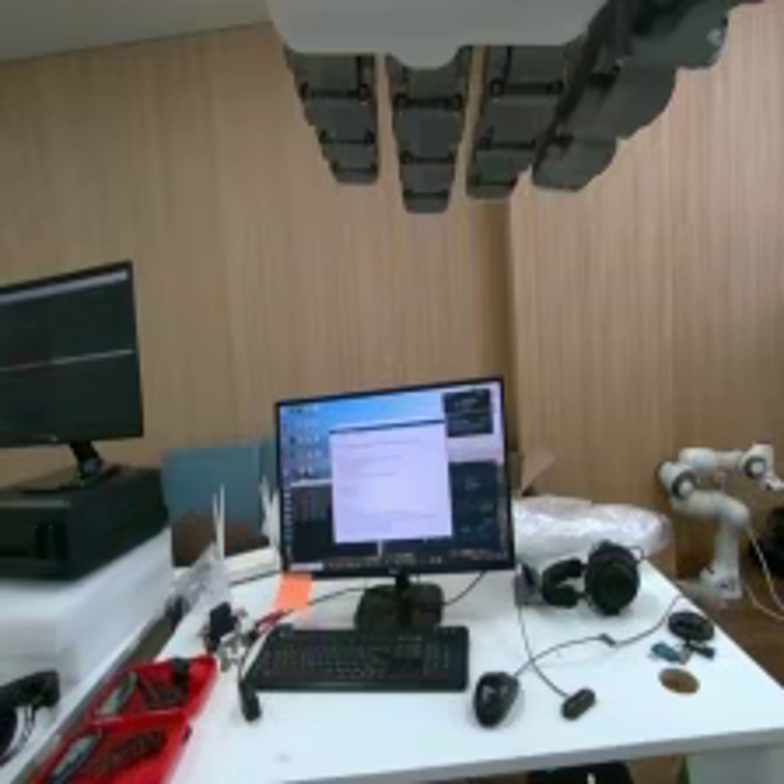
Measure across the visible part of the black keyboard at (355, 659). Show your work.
Real span ≈ 42.4 cm
Endpoints: (257, 659), (467, 659)
Span in the image = 467 - 257 = 210 px
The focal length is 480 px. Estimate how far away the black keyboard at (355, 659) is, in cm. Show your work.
Distance = focal length × real span / span in the image = 480 × 42.4 / 210 = 96.9 cm
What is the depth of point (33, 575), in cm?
104.2
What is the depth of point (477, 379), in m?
1.073
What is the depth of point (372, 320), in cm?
262.2
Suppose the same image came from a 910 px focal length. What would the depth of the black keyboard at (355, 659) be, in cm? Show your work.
Distance = focal length × real span / span in the image = 910 × 42.4 / 210 = 183.7 cm
